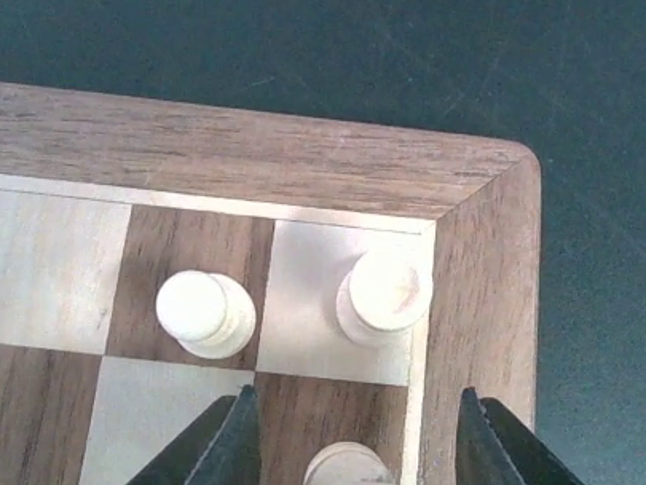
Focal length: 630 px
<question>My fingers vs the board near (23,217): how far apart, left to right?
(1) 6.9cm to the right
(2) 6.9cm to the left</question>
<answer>(2) 6.9cm to the left</answer>
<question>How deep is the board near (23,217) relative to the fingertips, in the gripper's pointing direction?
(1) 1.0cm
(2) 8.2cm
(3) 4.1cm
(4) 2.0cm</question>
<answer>(3) 4.1cm</answer>
